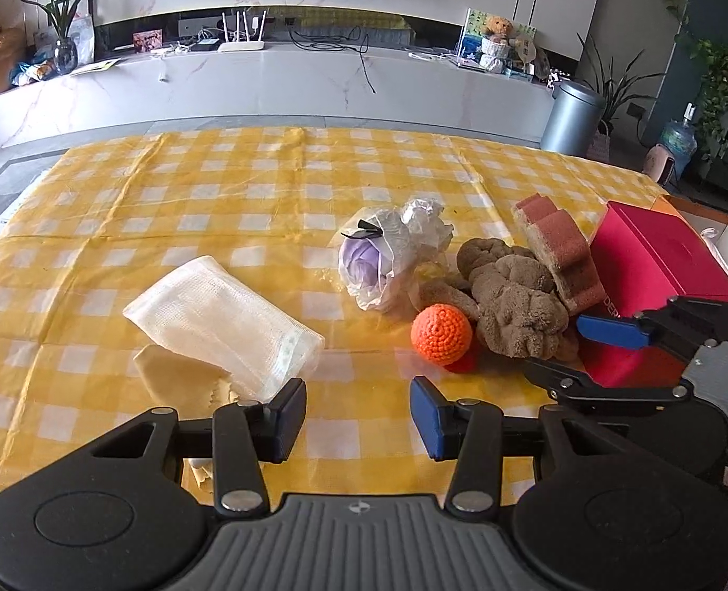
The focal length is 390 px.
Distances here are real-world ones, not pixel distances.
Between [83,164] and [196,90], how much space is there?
1.23 m

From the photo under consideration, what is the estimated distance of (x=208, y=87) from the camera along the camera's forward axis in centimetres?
141.0

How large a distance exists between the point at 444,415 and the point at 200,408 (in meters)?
0.17

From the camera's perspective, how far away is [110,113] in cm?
137.0

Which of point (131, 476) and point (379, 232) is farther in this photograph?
point (379, 232)

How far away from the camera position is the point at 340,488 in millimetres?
211

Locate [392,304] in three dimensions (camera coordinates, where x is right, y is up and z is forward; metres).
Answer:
(0.021, -0.007, 0.295)

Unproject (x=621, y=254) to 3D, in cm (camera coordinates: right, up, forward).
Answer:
(19.8, 3.2, 25.6)

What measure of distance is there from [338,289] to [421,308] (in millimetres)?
70

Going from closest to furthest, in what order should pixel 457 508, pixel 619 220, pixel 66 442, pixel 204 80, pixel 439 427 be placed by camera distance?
pixel 457 508 → pixel 439 427 → pixel 66 442 → pixel 619 220 → pixel 204 80

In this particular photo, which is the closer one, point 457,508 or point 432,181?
point 457,508

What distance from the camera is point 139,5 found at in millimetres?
1241

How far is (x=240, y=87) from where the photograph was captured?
1.44 m

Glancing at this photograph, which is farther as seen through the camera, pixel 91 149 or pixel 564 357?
pixel 91 149

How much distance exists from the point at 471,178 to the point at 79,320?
47.1cm

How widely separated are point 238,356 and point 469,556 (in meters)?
0.22

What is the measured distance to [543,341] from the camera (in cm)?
24.5

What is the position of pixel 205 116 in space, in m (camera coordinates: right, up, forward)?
(-0.688, 0.782, 1.493)

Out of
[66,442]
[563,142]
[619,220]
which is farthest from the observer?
[563,142]

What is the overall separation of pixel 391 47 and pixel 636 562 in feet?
6.54

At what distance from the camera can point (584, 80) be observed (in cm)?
176.6

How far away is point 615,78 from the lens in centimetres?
167.4

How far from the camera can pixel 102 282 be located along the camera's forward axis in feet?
0.96
